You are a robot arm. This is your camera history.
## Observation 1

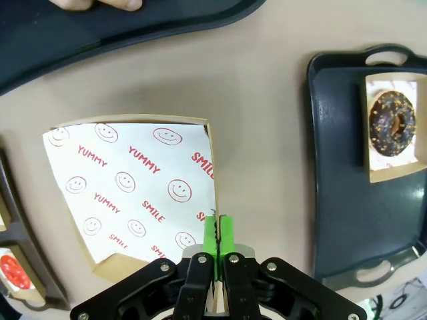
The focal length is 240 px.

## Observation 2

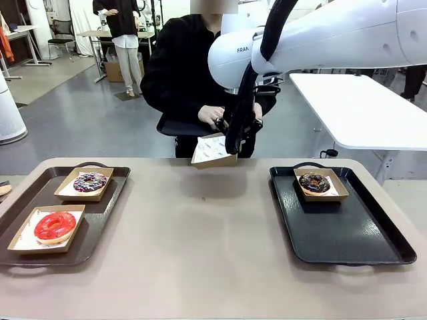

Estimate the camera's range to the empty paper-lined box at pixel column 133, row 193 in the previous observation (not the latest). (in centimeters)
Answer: About 15.6 centimeters.
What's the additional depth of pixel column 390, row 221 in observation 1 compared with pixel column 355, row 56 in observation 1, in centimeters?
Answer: About 9.1 centimeters.
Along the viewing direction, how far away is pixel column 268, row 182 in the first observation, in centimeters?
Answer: About 32.7 centimeters.
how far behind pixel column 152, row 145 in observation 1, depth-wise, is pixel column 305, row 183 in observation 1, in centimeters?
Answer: About 18.8 centimeters.
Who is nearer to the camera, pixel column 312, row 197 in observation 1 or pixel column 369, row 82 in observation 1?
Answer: Pixel column 369, row 82 in observation 1.
